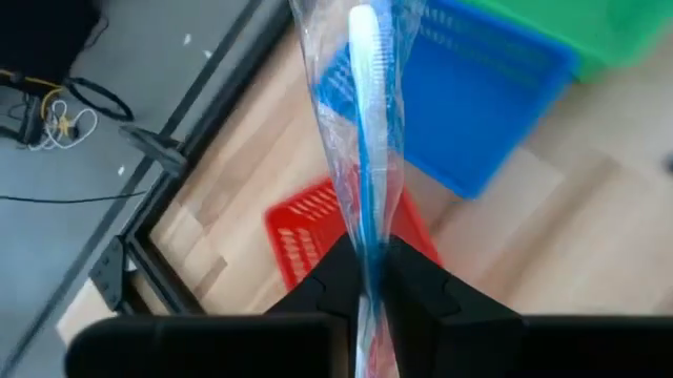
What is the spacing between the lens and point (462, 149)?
27.9 cm

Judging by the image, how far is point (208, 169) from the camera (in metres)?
0.37

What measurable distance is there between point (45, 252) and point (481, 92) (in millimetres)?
2255

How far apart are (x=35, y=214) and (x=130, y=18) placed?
1183 mm

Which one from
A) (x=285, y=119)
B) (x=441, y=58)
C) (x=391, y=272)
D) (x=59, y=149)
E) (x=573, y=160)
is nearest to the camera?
(x=391, y=272)

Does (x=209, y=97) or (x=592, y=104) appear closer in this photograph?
(x=592, y=104)

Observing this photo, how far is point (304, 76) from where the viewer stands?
347 millimetres

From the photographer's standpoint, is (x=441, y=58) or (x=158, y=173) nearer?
(x=441, y=58)

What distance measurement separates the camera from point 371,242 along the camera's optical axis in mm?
94

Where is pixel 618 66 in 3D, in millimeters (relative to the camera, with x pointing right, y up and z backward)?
(191, 86, -231)

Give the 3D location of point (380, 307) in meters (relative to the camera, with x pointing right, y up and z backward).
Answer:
(0.011, -0.032, -0.094)

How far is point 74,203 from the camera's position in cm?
173.8

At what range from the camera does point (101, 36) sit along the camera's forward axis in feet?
6.03

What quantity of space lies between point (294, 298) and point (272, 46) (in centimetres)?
34.8

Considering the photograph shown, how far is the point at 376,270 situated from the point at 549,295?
215 mm

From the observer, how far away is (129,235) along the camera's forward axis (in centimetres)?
38.0

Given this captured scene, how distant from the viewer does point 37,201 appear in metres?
1.85

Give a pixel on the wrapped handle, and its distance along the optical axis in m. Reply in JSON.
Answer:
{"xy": [366, 250], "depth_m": 0.094}
